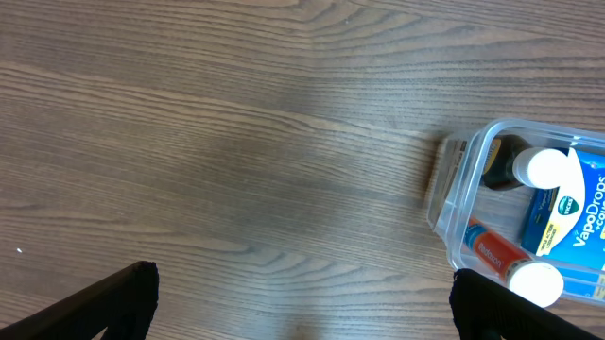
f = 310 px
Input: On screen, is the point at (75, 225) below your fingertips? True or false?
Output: false
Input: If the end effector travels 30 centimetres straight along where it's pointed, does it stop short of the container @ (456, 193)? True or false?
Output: false
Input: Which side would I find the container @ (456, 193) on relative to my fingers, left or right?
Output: right
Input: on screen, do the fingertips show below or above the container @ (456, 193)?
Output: below
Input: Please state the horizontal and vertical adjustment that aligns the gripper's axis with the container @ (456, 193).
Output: right: 13.0 centimetres, then down: 5.9 centimetres
